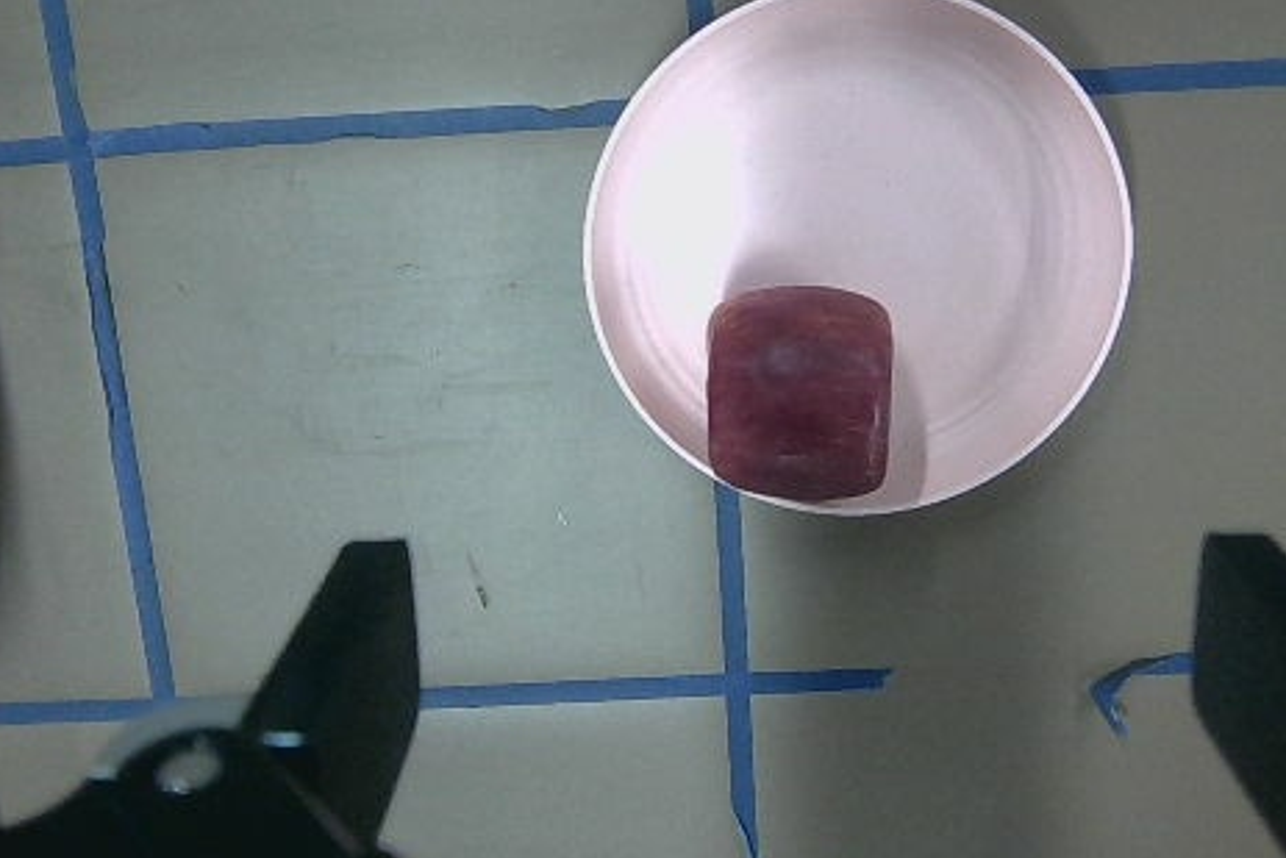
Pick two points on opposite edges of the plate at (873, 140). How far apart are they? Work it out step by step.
Actual span ≈ 19.6 cm
Edges: (669, 58), (1046, 435)
Apparent span = √((1046 - 669)² + (435 - 58)²) = 533 px
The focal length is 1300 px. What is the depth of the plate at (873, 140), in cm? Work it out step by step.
Depth = focal length · actual span / apparent span = 1300 · 19.6 / 533 = 47.8 cm
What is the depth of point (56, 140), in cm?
49.0
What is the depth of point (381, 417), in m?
0.512
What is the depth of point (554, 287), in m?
0.499
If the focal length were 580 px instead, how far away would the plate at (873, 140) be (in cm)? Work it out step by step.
Depth = focal length · actual span / apparent span = 580 · 19.6 / 533 = 21.3 cm
